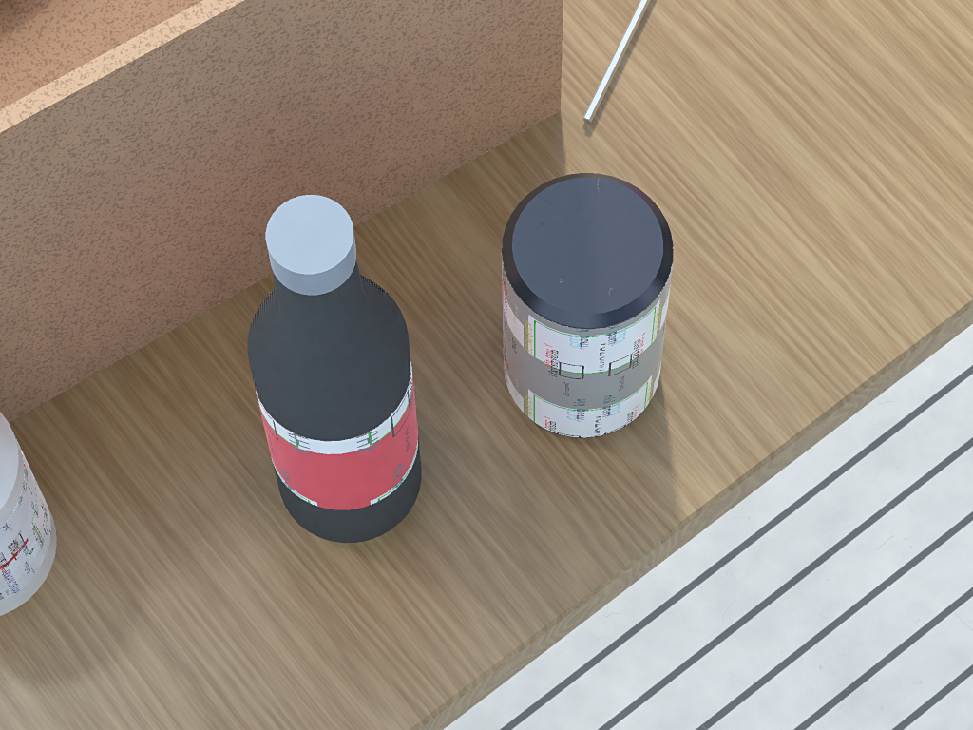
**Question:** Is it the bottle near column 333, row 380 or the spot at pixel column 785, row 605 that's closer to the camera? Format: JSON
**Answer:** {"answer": "bottle near column 333, row 380"}

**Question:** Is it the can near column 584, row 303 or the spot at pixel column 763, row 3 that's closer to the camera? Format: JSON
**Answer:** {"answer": "can near column 584, row 303"}

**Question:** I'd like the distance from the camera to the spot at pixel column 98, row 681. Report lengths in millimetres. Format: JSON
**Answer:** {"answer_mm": 1111}

